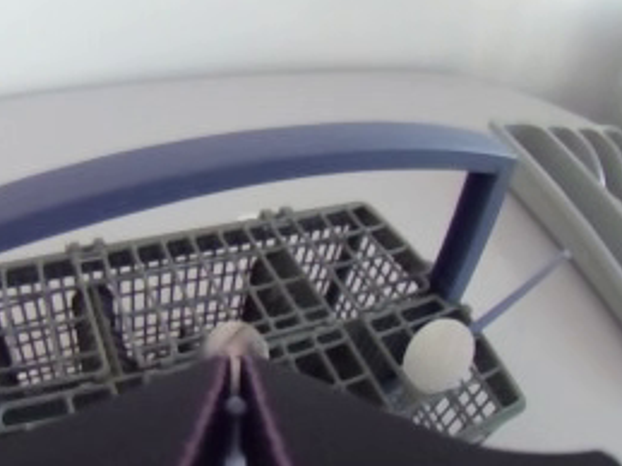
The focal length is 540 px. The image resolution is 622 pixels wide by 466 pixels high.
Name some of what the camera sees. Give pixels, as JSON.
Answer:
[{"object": "clamped utensil", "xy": [226, 344]}]

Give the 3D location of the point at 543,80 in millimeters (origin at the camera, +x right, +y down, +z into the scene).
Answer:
(493, -311, 1035)

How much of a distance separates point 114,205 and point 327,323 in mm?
128

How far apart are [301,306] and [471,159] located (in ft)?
0.338

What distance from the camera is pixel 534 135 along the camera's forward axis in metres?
0.626

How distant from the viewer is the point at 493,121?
0.605 m

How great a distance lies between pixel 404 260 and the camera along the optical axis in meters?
0.276

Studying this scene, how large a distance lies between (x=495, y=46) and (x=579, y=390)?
686mm

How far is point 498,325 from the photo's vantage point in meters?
0.434

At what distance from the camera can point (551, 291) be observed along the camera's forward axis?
48.1 centimetres

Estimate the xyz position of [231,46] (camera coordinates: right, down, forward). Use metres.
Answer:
(-0.096, -0.237, 0.658)

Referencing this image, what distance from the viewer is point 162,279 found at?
0.246m

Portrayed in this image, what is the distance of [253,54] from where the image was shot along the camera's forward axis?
681 mm

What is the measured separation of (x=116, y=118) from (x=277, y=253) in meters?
0.352

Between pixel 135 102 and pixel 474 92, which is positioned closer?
pixel 135 102

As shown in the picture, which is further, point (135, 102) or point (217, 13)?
point (217, 13)

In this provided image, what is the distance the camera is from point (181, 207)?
0.456m

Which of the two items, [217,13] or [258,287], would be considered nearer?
[258,287]
